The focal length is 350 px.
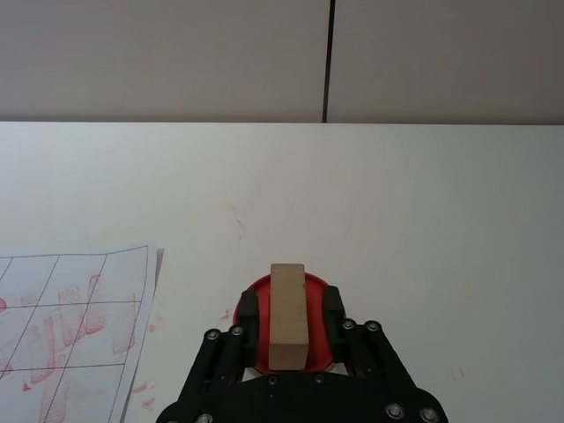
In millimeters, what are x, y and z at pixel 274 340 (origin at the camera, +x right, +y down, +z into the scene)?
(-4, 55, 148)

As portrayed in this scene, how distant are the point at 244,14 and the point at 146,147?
0.492ft

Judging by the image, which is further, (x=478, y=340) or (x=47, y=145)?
(x=47, y=145)

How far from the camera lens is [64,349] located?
0.201 meters

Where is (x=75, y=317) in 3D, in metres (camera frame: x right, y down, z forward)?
(-0.130, 0.066, 0.214)

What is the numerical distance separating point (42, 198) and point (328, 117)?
27.5cm

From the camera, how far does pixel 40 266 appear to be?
237 millimetres

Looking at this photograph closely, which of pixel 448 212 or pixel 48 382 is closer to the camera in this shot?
pixel 48 382

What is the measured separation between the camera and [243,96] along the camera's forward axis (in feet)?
1.171

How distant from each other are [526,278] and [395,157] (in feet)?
0.468

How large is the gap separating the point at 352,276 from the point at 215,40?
0.248 metres

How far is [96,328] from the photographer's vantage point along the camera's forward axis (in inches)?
8.26

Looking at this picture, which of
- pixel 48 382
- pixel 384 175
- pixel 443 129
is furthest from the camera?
pixel 443 129

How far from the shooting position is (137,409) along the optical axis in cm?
18.1

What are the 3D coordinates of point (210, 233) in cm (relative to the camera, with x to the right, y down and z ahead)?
(-5.5, 1.6, 25.8)

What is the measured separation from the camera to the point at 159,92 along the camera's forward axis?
1.161 feet

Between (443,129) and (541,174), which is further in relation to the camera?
(443,129)

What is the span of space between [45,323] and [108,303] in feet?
0.122

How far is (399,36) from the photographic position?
318mm

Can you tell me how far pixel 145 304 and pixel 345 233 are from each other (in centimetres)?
14.7

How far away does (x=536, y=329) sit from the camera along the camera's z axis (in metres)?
0.215

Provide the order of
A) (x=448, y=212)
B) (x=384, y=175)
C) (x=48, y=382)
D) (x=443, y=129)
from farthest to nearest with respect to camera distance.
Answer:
1. (x=443, y=129)
2. (x=384, y=175)
3. (x=448, y=212)
4. (x=48, y=382)

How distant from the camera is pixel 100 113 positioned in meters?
0.368
